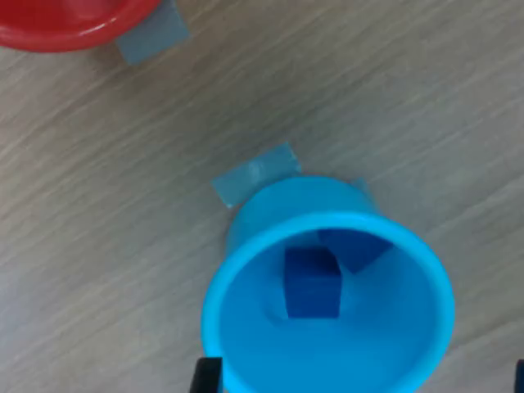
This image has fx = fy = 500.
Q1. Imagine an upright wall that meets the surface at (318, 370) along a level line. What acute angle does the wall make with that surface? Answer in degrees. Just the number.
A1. 0

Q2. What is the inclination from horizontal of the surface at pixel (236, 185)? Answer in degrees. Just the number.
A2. 0

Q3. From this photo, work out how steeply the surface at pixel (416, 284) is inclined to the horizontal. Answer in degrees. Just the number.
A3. 88

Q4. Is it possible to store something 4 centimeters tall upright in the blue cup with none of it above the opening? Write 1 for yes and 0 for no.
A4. 1

